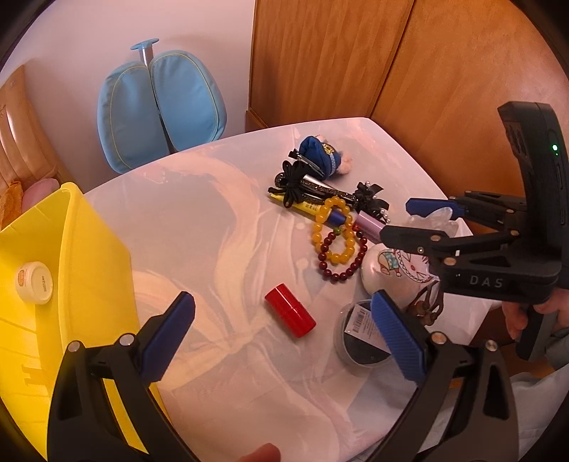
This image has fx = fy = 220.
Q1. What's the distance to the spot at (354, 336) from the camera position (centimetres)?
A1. 18.8

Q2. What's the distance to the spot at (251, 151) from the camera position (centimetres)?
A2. 33.2

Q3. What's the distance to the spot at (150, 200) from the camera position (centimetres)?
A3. 26.5

